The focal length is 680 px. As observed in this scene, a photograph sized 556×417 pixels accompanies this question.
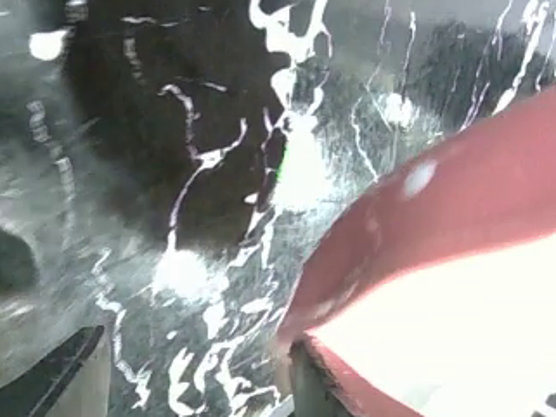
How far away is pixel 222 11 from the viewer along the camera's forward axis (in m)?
0.147

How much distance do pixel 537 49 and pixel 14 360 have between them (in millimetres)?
241

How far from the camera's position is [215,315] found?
0.680 feet

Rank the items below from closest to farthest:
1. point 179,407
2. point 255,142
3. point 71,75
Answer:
point 71,75, point 255,142, point 179,407

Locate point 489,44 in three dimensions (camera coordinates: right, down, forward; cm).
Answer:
(7.5, -5.8, 25.5)

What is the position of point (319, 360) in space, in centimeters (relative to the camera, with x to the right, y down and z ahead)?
(0.8, 2.8, 12.4)

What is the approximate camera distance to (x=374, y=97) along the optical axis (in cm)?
21.3

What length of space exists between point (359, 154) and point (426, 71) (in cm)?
3.6

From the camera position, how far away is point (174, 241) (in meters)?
0.173

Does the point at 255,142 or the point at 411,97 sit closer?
the point at 255,142

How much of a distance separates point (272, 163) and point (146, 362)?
6.8cm

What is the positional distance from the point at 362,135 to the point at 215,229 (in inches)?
2.45

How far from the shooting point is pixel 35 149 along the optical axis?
12.7 cm

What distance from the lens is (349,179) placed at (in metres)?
0.227

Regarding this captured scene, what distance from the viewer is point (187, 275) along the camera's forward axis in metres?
0.185

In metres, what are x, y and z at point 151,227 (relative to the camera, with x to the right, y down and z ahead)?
(-0.031, 0.005, 0.164)

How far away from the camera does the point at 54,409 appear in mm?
93

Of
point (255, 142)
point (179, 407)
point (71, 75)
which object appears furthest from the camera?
point (179, 407)

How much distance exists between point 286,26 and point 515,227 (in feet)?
0.256

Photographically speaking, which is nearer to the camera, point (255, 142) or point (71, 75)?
point (71, 75)

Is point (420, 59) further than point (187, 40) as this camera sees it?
Yes

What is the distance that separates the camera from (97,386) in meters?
0.128

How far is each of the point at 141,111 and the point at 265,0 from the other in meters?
0.039
